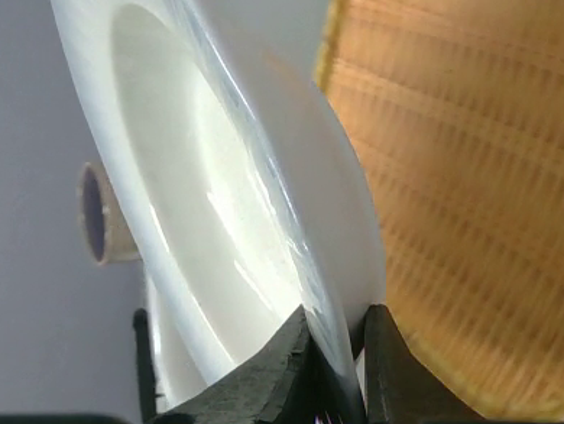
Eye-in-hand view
Q: How big is the depth gap between point column 80, row 403 and point column 185, row 212 (meters)? Leave out the unit.
A: 0.586
Q: How far back from the lens is point column 221, row 201 (meters)? Leave out the unit.
A: 0.222
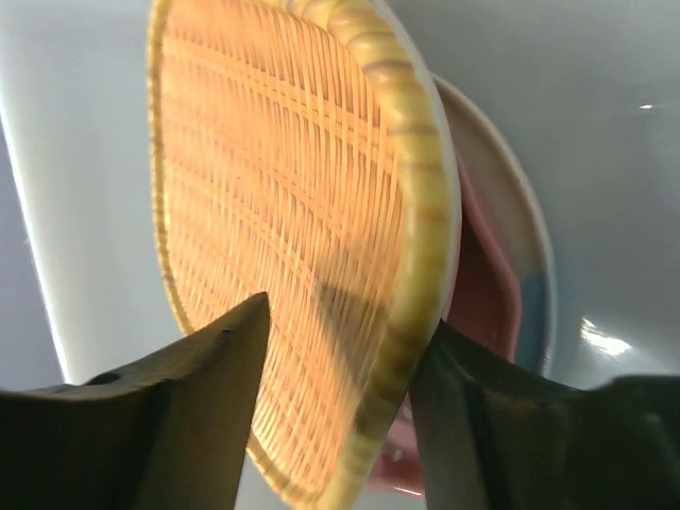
Q: How far back from the lens is point column 117, row 231 (meters)? Leave out the unit.
A: 0.300
